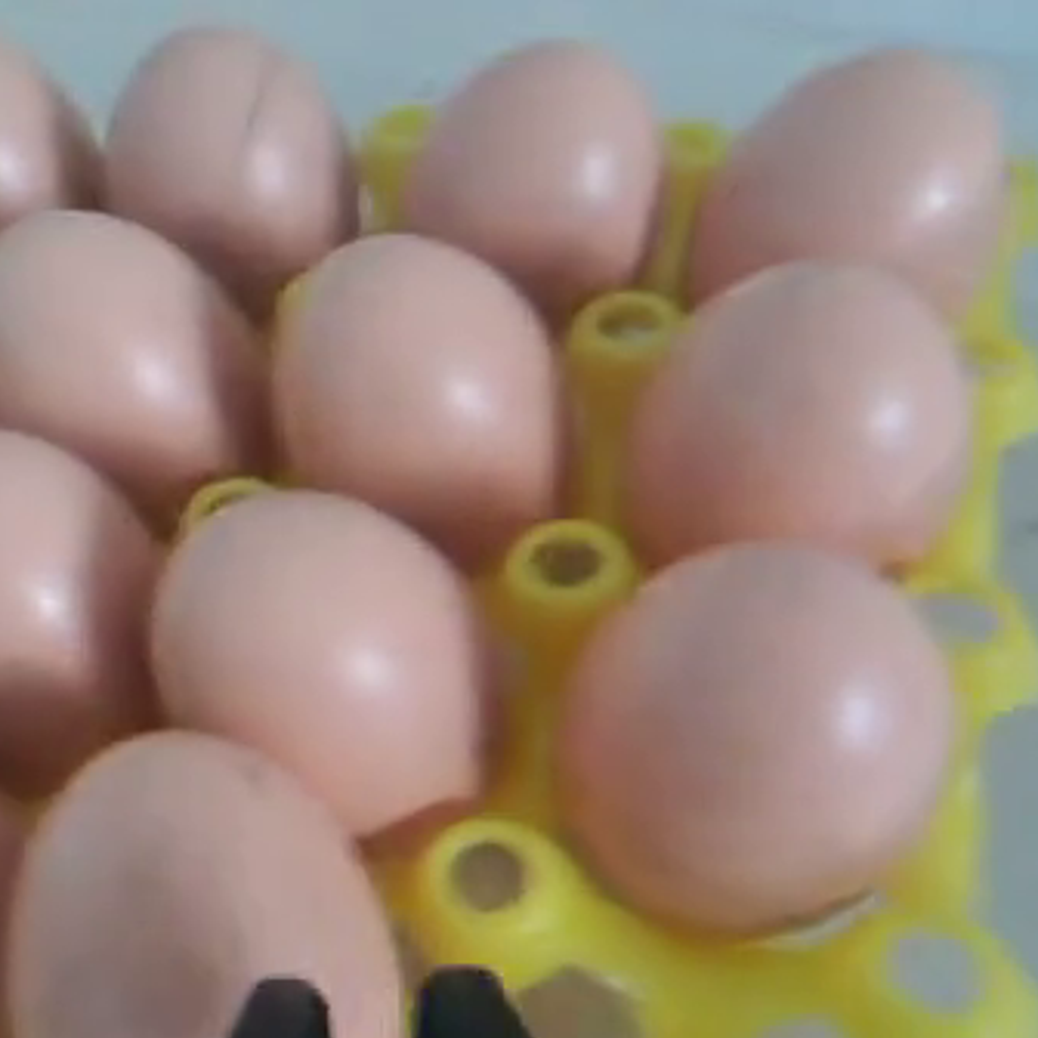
The brown egg at [761, 712] — how wide is it in reality? Reply in plain English. Answer: I'd estimate 42 millimetres.
Tell me how far into the scene the brown egg at [761, 712] sits, measured from the camera. Reply in plain English. Answer: Its depth is about 162 millimetres.
